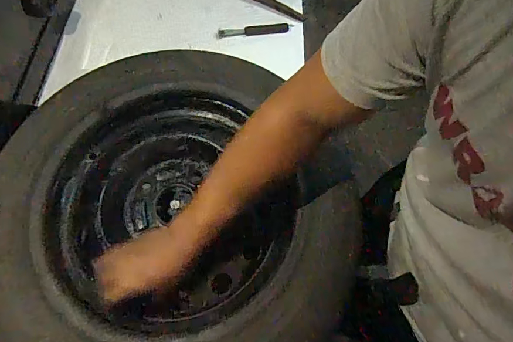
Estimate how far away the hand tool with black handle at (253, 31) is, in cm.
87.3
